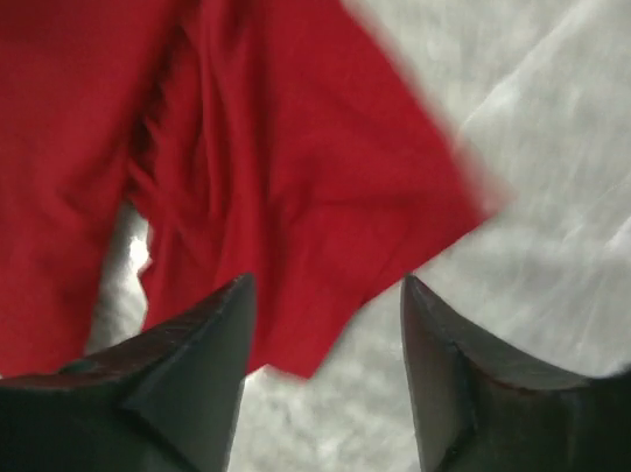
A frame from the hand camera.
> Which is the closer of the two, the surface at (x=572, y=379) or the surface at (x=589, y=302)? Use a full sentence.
Between the surface at (x=589, y=302) and the surface at (x=572, y=379), the nearer to the camera turns out to be the surface at (x=572, y=379).
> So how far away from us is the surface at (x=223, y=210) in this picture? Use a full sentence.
The z-distance from the camera to the surface at (x=223, y=210) is 29.9 centimeters.
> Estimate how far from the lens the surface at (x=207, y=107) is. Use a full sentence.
The surface at (x=207, y=107) appears at a camera distance of 29.0 centimeters.
